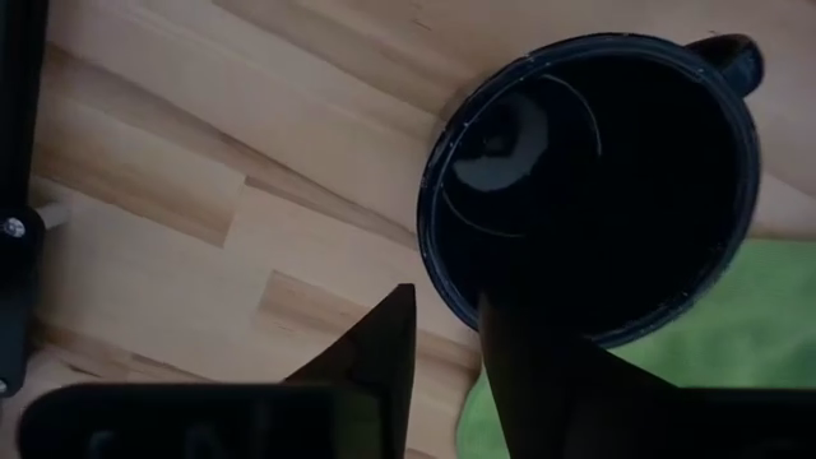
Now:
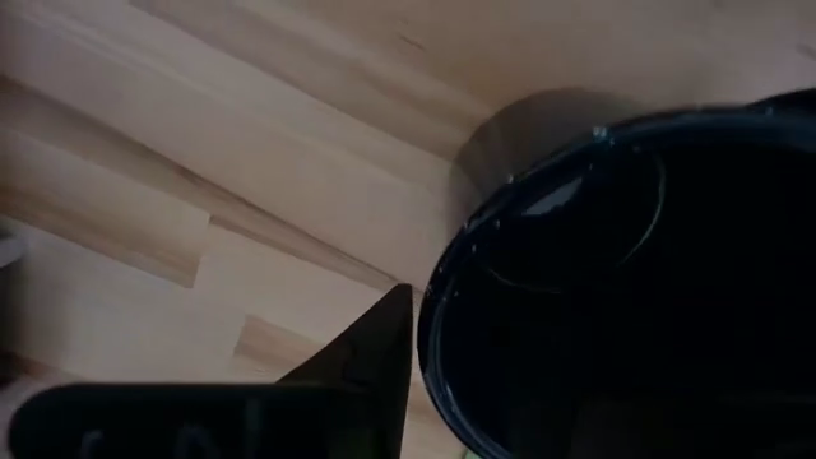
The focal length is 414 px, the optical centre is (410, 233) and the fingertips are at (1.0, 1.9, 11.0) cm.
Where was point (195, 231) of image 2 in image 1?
[231, 192]
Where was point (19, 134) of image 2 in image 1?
[78, 104]
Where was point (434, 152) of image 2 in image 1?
[427, 110]
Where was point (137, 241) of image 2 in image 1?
[176, 203]
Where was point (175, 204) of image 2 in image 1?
[214, 167]
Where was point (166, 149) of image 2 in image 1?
[211, 117]
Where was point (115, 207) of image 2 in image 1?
[158, 171]
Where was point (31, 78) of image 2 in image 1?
[97, 55]
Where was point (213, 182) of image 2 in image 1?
[250, 147]
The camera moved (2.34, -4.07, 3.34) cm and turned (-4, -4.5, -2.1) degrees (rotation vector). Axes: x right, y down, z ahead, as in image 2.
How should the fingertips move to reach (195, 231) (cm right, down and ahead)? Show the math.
Match in image 1: (231, 192)
Lens distortion: small
With the camera's turn undone = (231, 192) rotated by (4, 4.5, 2.1) degrees = (269, 158)
Parallax in x = 269 - 195 = 74 px
Pixels from centre = 269 - 410 = -141 px
Depth = (focal length × move right - pixels from centre × move ahead) / parallax = (414 × 2.34 - (-141) × 3.34) / 74 = (968.76 - (-470.94)) / 74 = 1439.7 / 74 = 19.5 cm
Right of the camera = (x - centre x) × depth / focal length = (195 - 410) × 19.5 / 414 = -10.1 cm
Down from the camera = (y - centre y) × depth / focal length = (231 - 233) × 19.5 / 414 = -0.1 cm
Offset = (right, down, depth) - fingertips = (-10.1, -0.1, 19.5) - (1.0, 1.9, 11.0) = (-11.1, -2.0, 8.5) cm
Between the fingers? no
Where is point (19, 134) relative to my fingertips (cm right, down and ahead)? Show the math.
Match in image 1: (78, 104)
Lens distortion: small
With the camera's turn undone = (78, 104) rotated by (4, 4.5, 2.1) degrees = (126, 69)
Parallax in x = 126 - 19 = 107 px
Pixels from centre = 126 - 410 = -284 px
Depth = (focal length × move right - pixels from centre × move ahead) / parallax = (414 × 2.34 - (-284) × 3.34) / 107 = (968.76 - (-948.56)) / 107 = 1917.32 / 107 = 17.9 cm
Right of the camera ≈ -17.1 cm
Down from the camera ≈ -4.3 cm
Offset = (right, down, depth) - fingertips = (-17.1, -4.3, 17.9) - (1.0, 1.9, 11.0) = (-18.1, -6.2, 6.9) cm
Between the fingers? no
